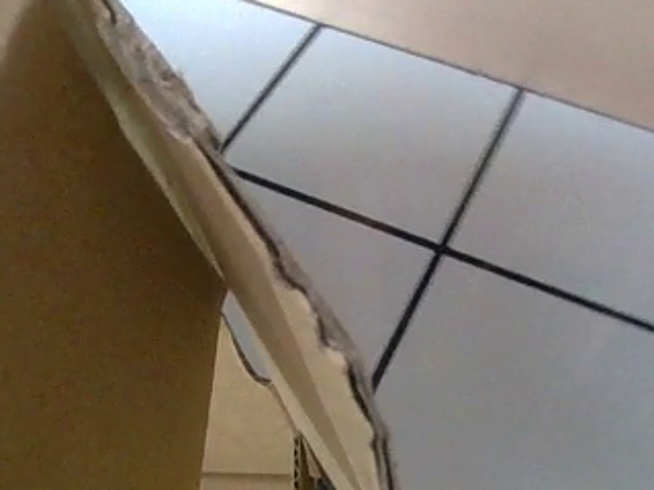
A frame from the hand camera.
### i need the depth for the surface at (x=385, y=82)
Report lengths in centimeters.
Its depth is about 35.8 cm.

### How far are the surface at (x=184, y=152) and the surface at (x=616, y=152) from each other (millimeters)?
About 285 mm apart.

